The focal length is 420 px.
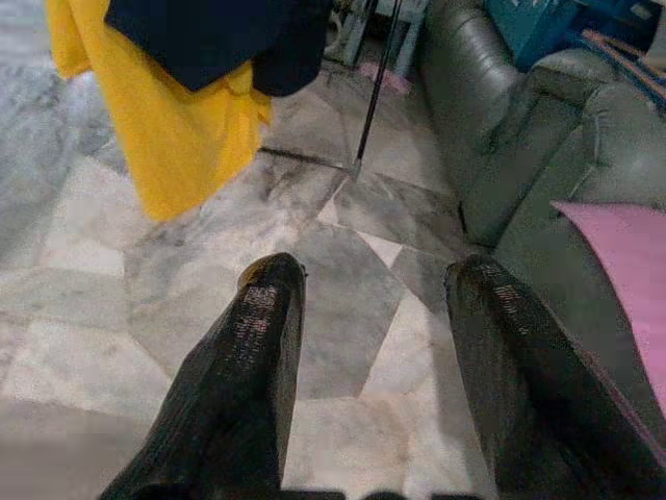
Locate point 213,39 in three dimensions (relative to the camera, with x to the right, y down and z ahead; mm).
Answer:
(-171, -293, 593)

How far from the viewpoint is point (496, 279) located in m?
0.082

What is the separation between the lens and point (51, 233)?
35.89 inches

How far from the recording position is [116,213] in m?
0.984

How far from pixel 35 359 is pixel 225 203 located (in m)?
0.527

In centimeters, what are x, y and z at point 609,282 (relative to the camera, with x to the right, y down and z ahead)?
(40.6, 5.6, 61.3)

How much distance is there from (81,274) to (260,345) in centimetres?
95.8

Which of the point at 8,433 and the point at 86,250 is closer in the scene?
the point at 8,433

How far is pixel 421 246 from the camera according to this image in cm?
115.6

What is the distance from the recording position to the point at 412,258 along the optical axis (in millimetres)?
1114

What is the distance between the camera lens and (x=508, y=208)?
1034 mm

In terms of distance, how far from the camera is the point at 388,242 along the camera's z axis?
113.6cm

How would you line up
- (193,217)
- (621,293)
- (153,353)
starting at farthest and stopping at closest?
(193,217)
(153,353)
(621,293)

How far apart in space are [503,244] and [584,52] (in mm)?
448

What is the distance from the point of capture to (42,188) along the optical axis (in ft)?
3.221

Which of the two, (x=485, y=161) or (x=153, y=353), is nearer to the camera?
(x=153, y=353)

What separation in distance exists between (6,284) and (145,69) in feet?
1.758
